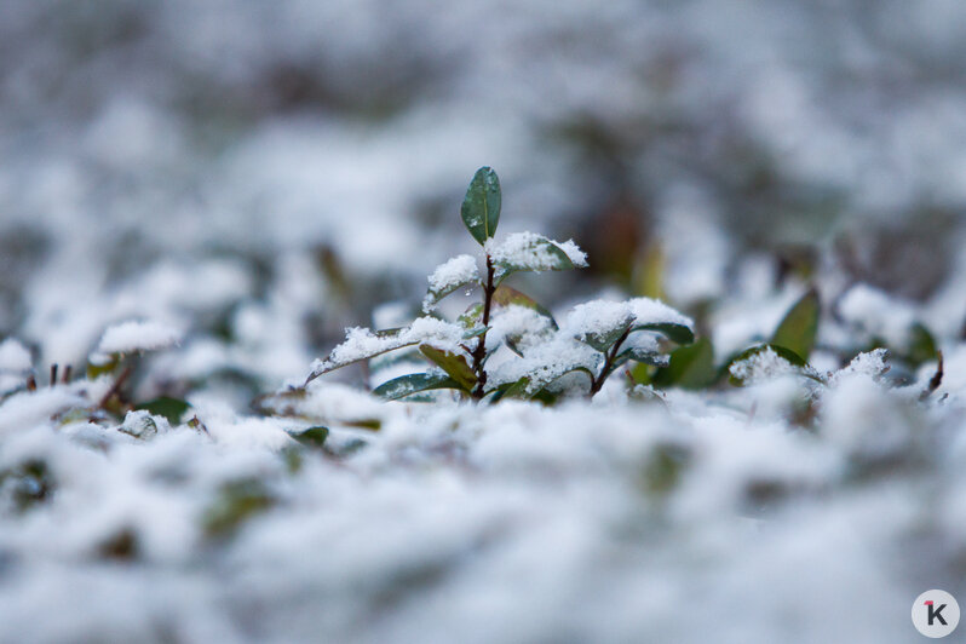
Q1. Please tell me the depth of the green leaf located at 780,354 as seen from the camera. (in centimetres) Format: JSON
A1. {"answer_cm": 30.2}

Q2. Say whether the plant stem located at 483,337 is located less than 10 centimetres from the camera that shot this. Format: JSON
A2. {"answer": false}

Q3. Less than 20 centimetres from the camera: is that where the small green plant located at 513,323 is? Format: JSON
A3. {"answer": false}

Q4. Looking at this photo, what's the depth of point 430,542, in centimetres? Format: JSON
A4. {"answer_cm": 20.5}

